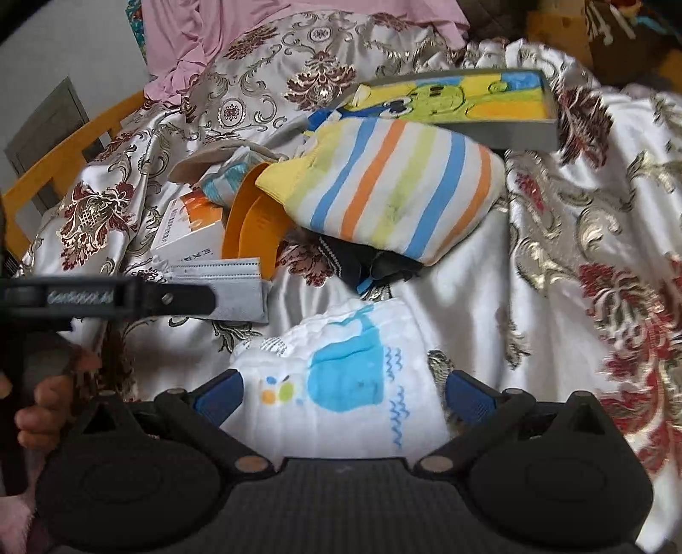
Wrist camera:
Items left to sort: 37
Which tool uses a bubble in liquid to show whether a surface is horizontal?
A spirit level

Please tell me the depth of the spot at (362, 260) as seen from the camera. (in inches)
8.7 inches.

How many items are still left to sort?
37 items

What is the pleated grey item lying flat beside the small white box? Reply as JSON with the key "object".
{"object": "face mask"}

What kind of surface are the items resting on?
A shiny patterned bedspread

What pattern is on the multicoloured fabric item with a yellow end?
Coloured stripes

